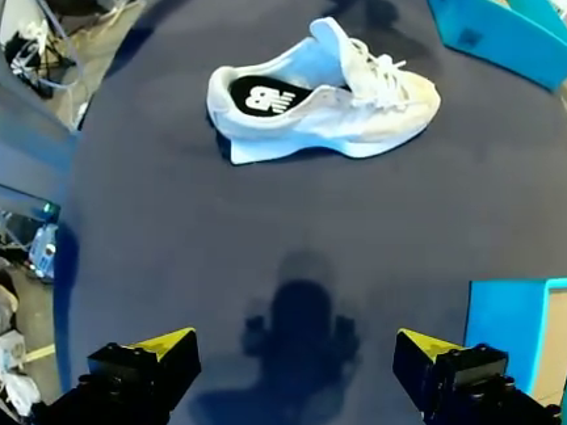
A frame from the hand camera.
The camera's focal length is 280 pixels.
Looking at this photo, what's the depth of pixel (269,110)? Roughly is fine.
~292mm.

Looking at this photo, what's the depth of pixel (166,16)? Roughly is fine.
~444mm.

Looking at this photo, what's the depth of pixel (345,29)? Roughly is fine.
~391mm.

Looking at this photo, what's the depth of pixel (108,74)? Roughly is fine.
~421mm.

Looking at this photo, what's the depth of pixel (117,332)? Roughly is fine.
~318mm.

